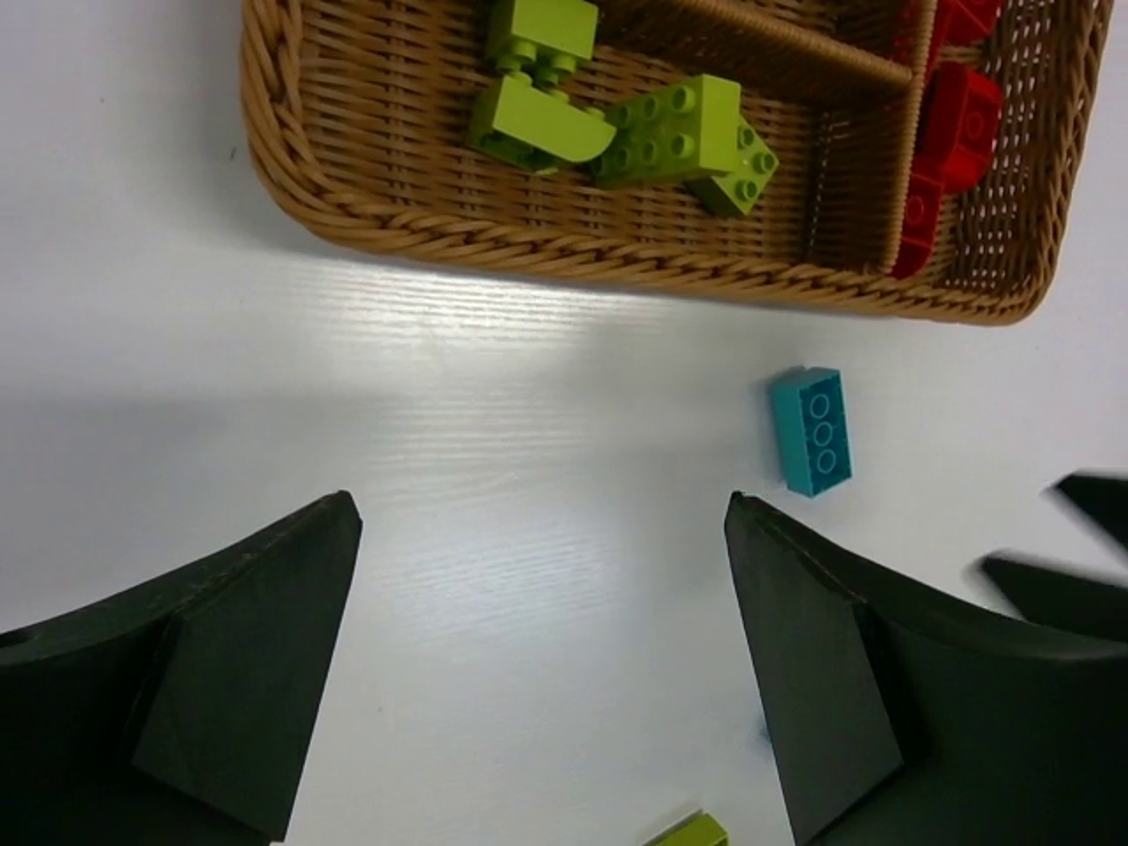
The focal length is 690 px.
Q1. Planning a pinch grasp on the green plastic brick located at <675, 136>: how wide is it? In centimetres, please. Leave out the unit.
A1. 3.3

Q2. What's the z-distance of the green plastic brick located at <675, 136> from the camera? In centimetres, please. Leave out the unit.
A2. 24.9

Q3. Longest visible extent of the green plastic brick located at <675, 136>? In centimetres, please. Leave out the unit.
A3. 4.8

